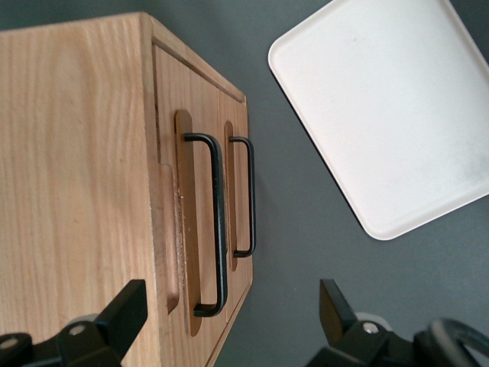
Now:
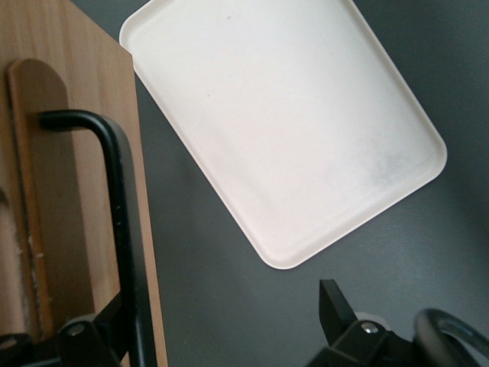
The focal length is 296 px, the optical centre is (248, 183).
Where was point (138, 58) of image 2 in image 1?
[280, 70]
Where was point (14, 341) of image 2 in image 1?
on the gripper
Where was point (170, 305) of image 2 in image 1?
[287, 259]
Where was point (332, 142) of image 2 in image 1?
[433, 143]
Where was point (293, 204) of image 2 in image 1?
[394, 190]
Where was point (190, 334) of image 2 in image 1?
[300, 283]
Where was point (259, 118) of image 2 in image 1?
[373, 121]
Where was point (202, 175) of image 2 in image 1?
[322, 162]
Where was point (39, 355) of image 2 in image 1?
on the gripper
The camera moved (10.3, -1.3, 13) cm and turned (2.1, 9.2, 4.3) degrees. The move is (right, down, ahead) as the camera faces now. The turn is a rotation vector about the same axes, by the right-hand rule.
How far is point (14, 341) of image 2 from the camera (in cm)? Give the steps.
Match in image 1: it moves with the camera, so can't triangulate
Depth by eye ≈ 9.3 cm
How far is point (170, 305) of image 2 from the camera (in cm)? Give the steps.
Match in image 1: (287, 259)
Lens distortion: small
With the camera's turn undone = (287, 259) rotated by (-2.1, -9.2, -4.3) degrees = (245, 269)
Disparity in x = 245 - 170 = 75 px
Pixels from centre = 245 - 248 = -3 px
Depth = (focal length * move right - pixels from centre * move ahead) / disparity = (296 * 10.3 - (-3) * 13) / 75 = (3048.8 - (-39)) / 75 = 3087.8 / 75 = 41.2 cm
